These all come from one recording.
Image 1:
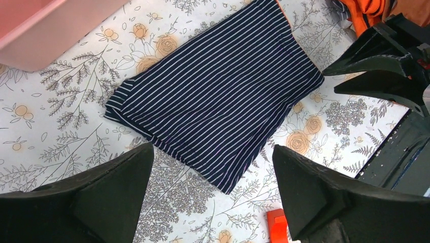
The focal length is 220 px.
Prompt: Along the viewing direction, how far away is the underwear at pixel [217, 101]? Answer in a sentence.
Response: The underwear at pixel [217, 101] is at a depth of 302 mm.

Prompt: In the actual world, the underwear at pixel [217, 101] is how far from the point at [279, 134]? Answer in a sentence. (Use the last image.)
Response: Going straight from the underwear at pixel [217, 101] to the point at [279, 134] covers 106 mm.

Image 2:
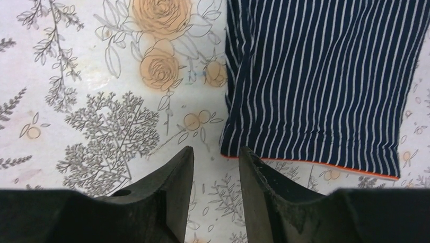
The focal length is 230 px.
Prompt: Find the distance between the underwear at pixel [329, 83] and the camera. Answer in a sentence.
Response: The depth at the underwear at pixel [329, 83] is 184 mm.

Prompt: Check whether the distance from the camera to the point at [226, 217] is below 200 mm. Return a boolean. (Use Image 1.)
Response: False

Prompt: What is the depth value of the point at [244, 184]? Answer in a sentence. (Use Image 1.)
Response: The range from the camera to the point at [244, 184] is 312 mm.

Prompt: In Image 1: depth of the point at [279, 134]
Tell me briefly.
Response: The point at [279, 134] is at a depth of 328 mm.

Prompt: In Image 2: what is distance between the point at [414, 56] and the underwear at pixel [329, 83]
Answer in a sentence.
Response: The Euclidean distance from the point at [414, 56] to the underwear at pixel [329, 83] measures 82 mm.

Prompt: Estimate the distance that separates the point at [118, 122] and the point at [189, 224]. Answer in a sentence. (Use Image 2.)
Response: The segment joining the point at [118, 122] and the point at [189, 224] has a length of 94 mm.

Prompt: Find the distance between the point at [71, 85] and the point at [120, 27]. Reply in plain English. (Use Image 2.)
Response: Straight-line distance, the point at [71, 85] to the point at [120, 27]: 50 mm.

